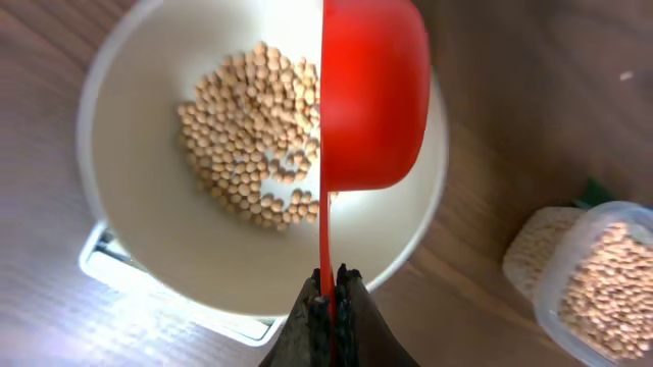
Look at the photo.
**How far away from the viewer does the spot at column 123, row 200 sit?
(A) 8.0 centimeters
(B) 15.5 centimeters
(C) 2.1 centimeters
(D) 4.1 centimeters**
(B) 15.5 centimeters

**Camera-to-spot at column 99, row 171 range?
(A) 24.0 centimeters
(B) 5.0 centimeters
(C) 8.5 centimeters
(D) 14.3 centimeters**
(D) 14.3 centimeters

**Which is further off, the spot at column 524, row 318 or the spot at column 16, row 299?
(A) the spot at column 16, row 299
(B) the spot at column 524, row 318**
(B) the spot at column 524, row 318

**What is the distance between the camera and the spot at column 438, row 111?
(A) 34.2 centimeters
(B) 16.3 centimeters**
(B) 16.3 centimeters

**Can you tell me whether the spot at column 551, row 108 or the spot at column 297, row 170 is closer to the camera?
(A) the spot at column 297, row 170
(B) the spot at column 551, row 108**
(A) the spot at column 297, row 170

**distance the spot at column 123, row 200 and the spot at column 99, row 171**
1.8 centimeters.

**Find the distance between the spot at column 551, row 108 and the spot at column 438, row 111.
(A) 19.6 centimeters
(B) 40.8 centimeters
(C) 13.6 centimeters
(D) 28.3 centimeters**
(A) 19.6 centimeters

